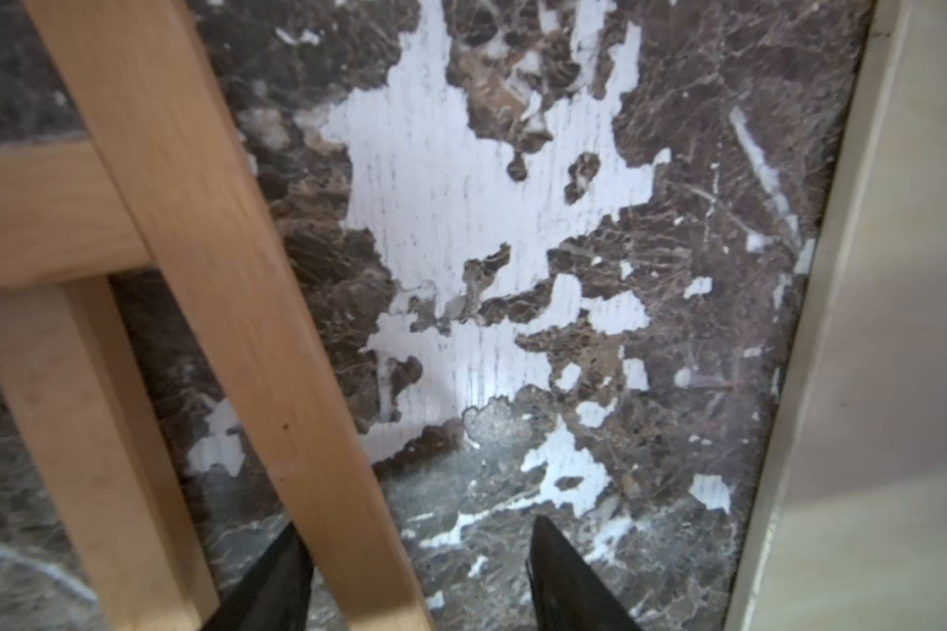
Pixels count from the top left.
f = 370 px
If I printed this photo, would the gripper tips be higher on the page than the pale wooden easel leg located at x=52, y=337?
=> No.
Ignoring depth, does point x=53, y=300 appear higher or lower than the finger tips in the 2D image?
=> In the 2D image, point x=53, y=300 appears higher than the finger tips.
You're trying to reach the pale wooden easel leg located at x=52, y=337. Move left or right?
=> Should be left.
